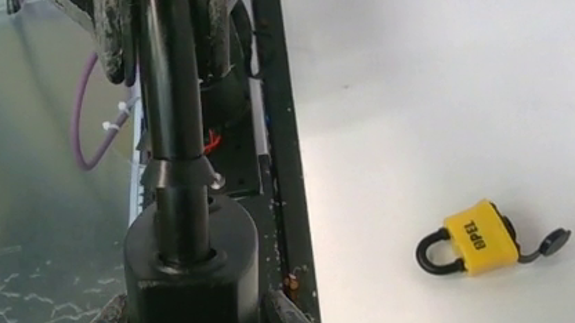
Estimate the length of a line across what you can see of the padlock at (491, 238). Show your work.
True span ≈ 4.8 cm
Edge pixels: (483, 200), (498, 267)
Apparent span = √((498 − 483)² + (267 − 200)²) = 69 px
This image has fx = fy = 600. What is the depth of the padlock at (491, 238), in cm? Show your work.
Distance from the camera = focal length × true span / apparent span = 600 × 4.8 / 69 = 41.7 cm
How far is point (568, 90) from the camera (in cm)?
49.1
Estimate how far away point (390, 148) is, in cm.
50.6
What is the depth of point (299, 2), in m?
0.629
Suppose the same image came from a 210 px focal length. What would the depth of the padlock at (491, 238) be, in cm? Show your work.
Distance from the camera = focal length × true span / apparent span = 210 × 4.8 / 69 = 14.6 cm
